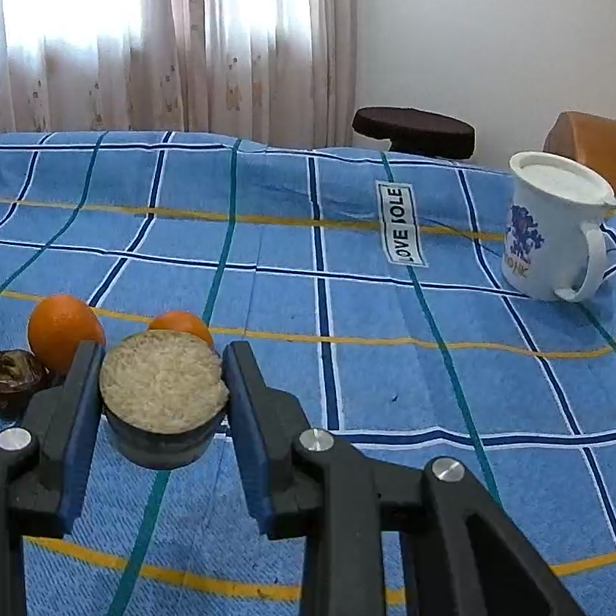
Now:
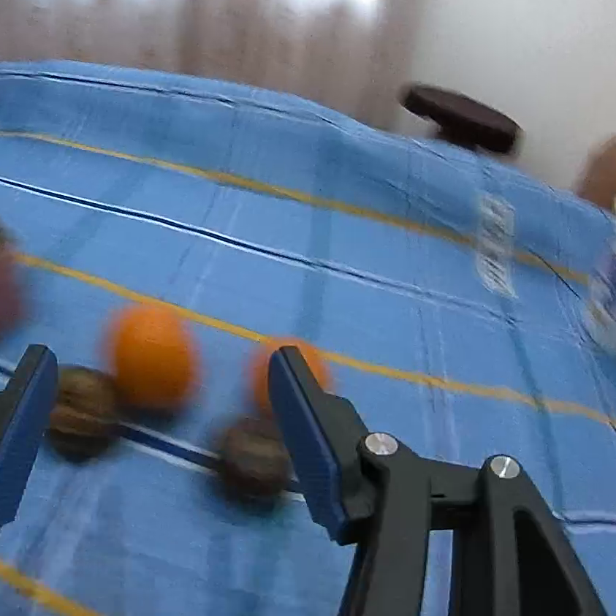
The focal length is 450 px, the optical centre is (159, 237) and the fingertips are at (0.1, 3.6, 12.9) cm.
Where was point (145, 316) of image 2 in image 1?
[55, 304]
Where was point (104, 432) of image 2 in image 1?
[26, 390]
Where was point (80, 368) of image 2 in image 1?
[15, 349]
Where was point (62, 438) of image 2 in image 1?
out of view
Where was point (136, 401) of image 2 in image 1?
[56, 369]
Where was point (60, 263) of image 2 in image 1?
[11, 290]
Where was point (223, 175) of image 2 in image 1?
[144, 208]
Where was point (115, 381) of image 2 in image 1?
[32, 353]
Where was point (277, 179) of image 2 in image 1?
[190, 204]
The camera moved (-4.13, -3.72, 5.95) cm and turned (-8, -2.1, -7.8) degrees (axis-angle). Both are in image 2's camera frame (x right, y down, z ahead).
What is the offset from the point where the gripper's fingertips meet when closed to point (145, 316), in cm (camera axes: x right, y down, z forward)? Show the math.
Same point in image 1: (55, 304)
Lens distortion: small
With the camera's turn undone = (55, 304) rotated by (8, 2.1, 7.8) degrees = (69, 227)
Shift in y = 227 − 316 = -89 px
Pixels from centre = 227 − 237 = -10 px
Depth = (focal length × move down − pixels from centre × move ahead) / shift = (450 × (-3.72) − (-10) × 5.95) / (-89) = (-1674 − (-59.5)) / (-89) = -1614.5 / (-89) = 18.1 cm
Right of the camera = (x − centre x) × depth / focal length = (145 − 159) × 18.1 / 450 = -0.6 cm
Down from the camera = (y − centre y) × depth / focal length = (316 − 237) × 18.1 / 450 = 3.2 cm
Offset = (right, down, depth) − fingertips = (-0.6, 3.2, 18.1) − (0.1, 3.6, 12.9) = (-0.7, -0.4, 5.2) cm
Is that point where the fingertips would close? no
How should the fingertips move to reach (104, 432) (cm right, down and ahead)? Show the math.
Same point in image 1: (26, 390)
Lens distortion: noticeable, but triangulation still works here
With the camera's turn undone = (26, 390) rotated by (8, 2.1, 7.8) degrees = (33, 304)
Shift in y = 304 − 432 = -128 px
Pixels from centre = 304 − 237 = 67 px
Depth = (focal length × move down − pixels from centre × move ahead) / shift = (450 × (-3.72) − 67 × 5.95) / (-128) = (-1674 − 398.65) / (-128) = -2072.65 / (-128) = 16.2 cm
Right of the camera ≈ -2.1 cm
Down from the camera ≈ 7.5 cm
Offset = (right, down, depth) − fingertips = (-2.1, 7.5, 16.2) − (0.1, 3.6, 12.9) = (-2.2, 3.9, 3.3) cm
Is that point where the fingertips would close? no
